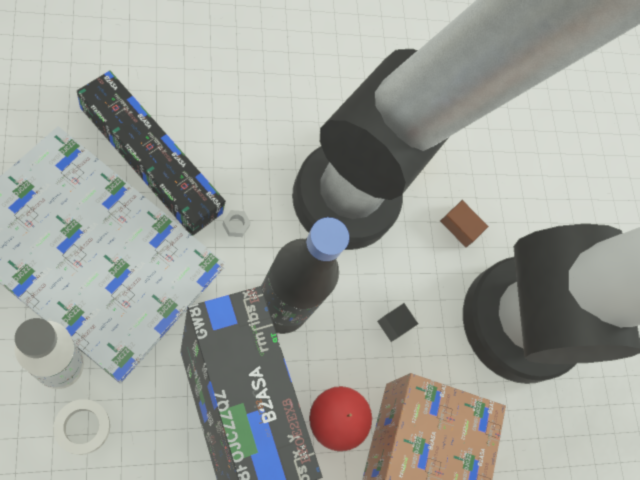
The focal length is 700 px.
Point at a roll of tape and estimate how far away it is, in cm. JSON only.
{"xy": [66, 416], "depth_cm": 65.6}
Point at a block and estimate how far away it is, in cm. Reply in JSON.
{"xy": [464, 223], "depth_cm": 80.8}
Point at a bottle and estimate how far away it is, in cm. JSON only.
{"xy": [304, 275], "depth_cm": 58.7}
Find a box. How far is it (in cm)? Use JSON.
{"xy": [245, 391], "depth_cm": 51.8}
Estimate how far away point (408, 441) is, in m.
0.654
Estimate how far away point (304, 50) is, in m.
0.864
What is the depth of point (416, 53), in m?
0.547
